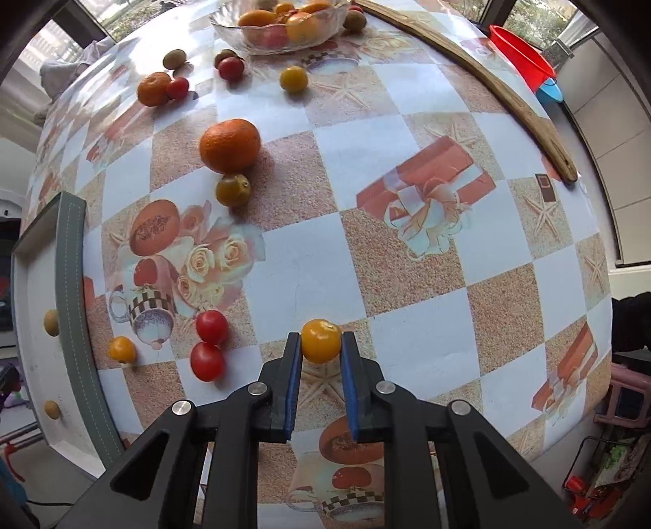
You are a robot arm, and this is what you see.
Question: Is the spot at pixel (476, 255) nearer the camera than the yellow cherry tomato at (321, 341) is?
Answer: nope

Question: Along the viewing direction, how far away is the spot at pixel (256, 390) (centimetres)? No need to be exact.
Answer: 7 cm

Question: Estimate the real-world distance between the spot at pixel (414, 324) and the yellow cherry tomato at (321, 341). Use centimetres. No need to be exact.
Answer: 6 cm

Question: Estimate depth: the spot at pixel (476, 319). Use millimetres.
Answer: 134 mm

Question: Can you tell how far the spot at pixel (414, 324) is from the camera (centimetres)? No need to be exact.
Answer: 14 cm

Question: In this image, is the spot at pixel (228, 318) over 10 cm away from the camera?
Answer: yep

